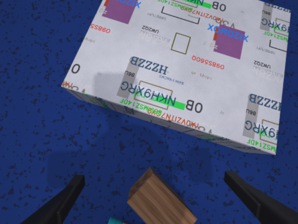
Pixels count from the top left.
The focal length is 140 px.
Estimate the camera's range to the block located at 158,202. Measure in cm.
Around 12.3 cm.
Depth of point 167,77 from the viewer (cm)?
Around 14.4 cm.
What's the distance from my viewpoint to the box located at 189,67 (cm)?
Around 14.8 cm.
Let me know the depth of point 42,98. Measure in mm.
Around 176 mm.
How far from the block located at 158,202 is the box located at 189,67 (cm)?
Around 12.9 cm.
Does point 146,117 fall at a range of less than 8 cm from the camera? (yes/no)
No.
